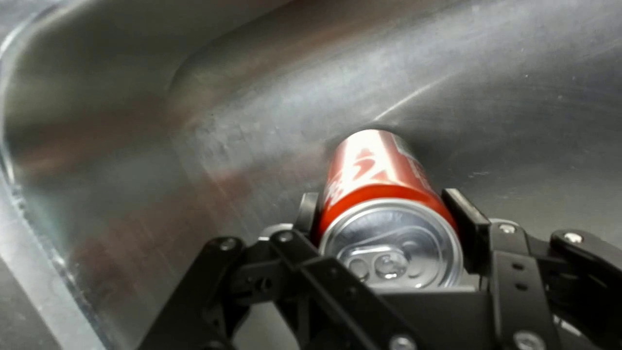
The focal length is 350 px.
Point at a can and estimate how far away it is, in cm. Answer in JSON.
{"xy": [385, 231], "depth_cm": 13.4}
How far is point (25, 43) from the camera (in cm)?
11.3
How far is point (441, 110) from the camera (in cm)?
21.3
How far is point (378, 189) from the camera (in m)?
0.14
